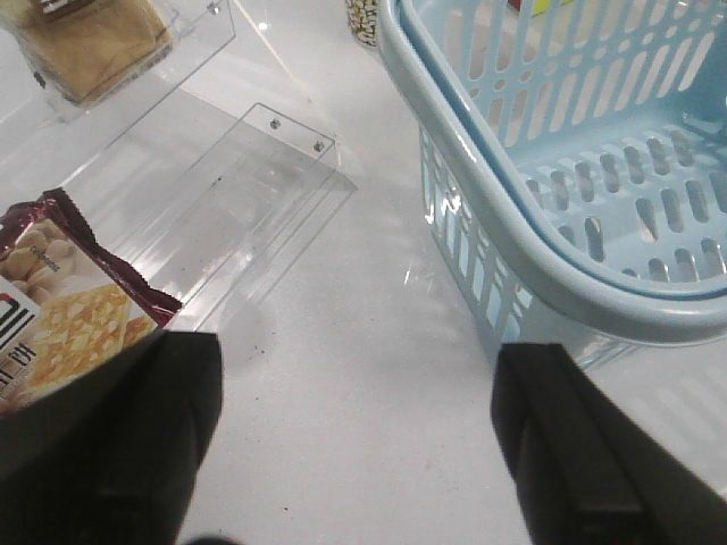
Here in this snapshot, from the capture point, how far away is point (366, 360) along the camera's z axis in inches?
14.72

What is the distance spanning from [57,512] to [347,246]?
35.4cm

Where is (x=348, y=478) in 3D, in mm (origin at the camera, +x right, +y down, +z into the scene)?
(-10, 139, 337)

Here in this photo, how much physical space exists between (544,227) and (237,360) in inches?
9.65

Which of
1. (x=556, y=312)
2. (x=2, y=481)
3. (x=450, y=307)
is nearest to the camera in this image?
(x=2, y=481)

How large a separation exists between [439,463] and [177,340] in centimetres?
27.0

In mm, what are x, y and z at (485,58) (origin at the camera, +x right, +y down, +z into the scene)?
(75, -117, 347)

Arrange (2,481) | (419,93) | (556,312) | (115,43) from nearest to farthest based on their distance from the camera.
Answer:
(2,481)
(556,312)
(419,93)
(115,43)

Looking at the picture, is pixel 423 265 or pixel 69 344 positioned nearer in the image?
pixel 69 344

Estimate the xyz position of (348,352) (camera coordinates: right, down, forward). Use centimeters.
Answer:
(-1.1, 7.1, 37.7)

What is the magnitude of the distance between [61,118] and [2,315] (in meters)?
0.122

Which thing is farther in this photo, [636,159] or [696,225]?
[636,159]

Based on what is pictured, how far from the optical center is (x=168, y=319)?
370 mm

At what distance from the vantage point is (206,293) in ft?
1.325

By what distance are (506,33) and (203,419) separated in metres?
0.307

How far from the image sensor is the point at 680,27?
1.278 ft

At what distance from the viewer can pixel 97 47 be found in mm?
325

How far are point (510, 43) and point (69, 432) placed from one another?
33.4 cm

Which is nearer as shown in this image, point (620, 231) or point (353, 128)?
point (620, 231)

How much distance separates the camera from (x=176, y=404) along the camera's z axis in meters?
0.088

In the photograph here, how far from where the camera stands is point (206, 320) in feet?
1.288

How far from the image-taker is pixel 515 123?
0.406m

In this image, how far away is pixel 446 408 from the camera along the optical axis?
0.356 m
